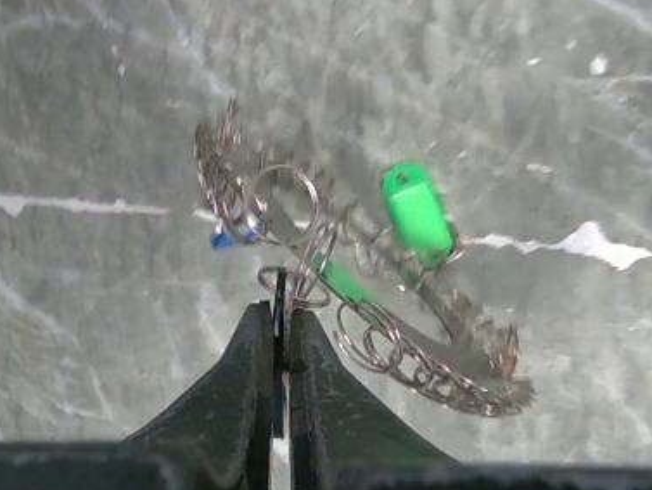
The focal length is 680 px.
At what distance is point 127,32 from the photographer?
33.2cm

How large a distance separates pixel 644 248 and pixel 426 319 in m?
0.10

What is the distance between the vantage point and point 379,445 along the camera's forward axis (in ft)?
0.29

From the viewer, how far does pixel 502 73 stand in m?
0.32

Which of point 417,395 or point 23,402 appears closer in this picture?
point 417,395

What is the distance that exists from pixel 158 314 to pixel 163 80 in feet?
0.39

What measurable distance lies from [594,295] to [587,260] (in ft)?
0.05

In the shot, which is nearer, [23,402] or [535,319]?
[535,319]

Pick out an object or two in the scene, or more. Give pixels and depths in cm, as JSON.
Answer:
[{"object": "green tag", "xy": [417, 208], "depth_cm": 31.9}]

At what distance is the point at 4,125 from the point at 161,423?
301 millimetres

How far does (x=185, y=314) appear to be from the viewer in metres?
0.34

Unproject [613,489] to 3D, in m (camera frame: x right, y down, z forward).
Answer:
(0.014, 0.012, 0.035)

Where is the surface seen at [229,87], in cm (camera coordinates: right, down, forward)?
(-4.8, -7.7, 32.9)

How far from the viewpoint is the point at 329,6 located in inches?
12.62

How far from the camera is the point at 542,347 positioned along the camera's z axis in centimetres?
32.4

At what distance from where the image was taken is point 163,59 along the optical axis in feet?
1.09

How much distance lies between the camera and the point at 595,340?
0.32 metres

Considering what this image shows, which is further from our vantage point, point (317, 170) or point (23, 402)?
point (23, 402)
